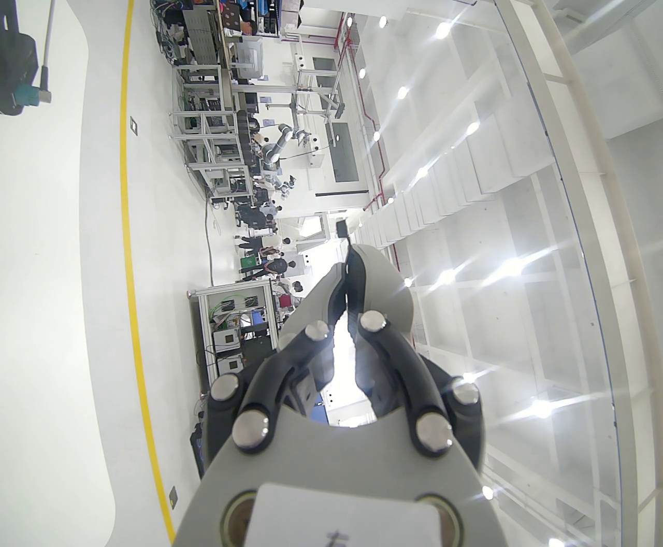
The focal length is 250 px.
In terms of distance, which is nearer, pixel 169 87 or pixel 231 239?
pixel 169 87

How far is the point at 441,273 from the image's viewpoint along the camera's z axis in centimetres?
478.5

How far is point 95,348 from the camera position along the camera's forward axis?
4.019ft

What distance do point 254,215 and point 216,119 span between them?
7.083ft

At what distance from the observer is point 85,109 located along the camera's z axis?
4.521 ft

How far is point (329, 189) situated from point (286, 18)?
3493 mm

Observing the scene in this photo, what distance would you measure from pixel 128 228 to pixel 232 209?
392.3 centimetres

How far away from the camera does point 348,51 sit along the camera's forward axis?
5.97 m

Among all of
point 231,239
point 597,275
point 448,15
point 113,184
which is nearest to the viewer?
point 113,184

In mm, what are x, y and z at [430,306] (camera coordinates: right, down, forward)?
(1856, 922, 5116)

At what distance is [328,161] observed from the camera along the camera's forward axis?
20.179 ft

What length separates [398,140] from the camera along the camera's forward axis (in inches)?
207.53

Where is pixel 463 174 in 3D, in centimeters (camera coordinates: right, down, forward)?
(178.6, -126.1, 360.4)

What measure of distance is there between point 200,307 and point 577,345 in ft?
14.29

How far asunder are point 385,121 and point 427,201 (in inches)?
89.80

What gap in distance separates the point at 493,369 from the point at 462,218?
2486mm

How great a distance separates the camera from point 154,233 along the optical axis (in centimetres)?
218.2

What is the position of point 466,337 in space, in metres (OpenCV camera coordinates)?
(2.210, 1.328, 4.363)

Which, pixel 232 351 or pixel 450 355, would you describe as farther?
pixel 450 355

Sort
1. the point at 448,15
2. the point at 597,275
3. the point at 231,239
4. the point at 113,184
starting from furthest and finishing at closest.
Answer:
the point at 231,239 → the point at 448,15 → the point at 597,275 → the point at 113,184

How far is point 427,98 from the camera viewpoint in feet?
14.52

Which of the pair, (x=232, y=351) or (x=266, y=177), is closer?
(x=232, y=351)

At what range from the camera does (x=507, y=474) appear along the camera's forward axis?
383.3cm
